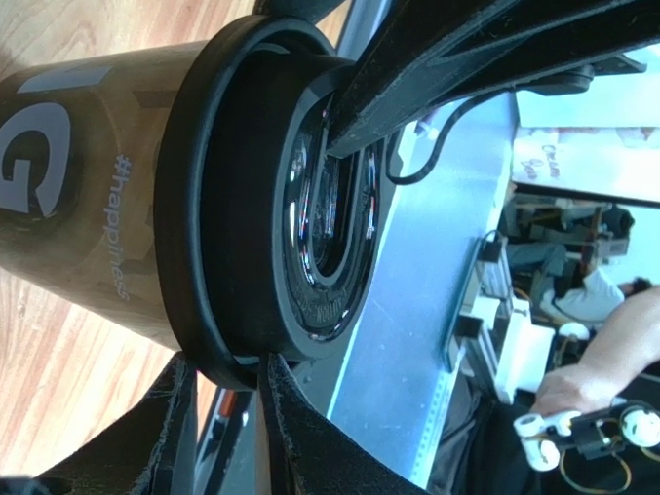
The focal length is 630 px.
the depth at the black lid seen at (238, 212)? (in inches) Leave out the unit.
4.9
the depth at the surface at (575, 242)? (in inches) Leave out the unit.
227.9
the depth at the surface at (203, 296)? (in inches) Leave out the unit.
4.8
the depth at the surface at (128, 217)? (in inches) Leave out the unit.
5.0
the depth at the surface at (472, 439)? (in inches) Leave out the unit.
44.7
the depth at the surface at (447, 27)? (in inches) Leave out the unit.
4.4
